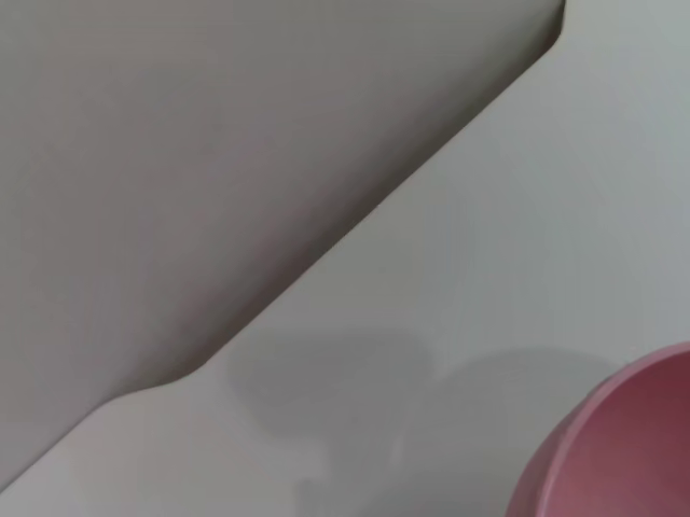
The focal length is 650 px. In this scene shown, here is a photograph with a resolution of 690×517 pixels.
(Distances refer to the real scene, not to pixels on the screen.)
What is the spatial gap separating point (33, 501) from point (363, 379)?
18.0 cm

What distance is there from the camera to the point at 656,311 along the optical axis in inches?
12.97

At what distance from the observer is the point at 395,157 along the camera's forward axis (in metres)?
0.422

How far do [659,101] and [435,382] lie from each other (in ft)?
0.715

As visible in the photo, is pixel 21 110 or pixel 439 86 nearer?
pixel 21 110

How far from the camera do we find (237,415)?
0.342 metres

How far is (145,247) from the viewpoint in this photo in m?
0.311

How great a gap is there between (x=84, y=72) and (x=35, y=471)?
222mm

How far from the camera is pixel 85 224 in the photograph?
27.7 cm

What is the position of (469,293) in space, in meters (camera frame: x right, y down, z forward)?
(0.071, 0.017, 0.352)

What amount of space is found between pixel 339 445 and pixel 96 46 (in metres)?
0.208

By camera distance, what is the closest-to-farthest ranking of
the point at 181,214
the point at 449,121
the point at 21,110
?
the point at 21,110 → the point at 181,214 → the point at 449,121

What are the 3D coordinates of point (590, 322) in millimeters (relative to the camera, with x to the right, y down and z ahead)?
(127, 31, 333)

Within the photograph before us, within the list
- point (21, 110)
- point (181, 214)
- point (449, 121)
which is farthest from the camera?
point (449, 121)

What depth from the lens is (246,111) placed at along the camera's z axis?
30.2cm

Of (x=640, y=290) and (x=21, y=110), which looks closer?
(x=21, y=110)

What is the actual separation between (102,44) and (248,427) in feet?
0.644

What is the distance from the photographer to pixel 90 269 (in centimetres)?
29.5

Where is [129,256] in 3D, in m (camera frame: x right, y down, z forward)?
(-0.097, -0.002, 0.308)

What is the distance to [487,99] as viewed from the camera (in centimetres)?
46.1

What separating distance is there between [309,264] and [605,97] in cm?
20.7

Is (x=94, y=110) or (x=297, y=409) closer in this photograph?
(x=94, y=110)

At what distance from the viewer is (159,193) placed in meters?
0.295
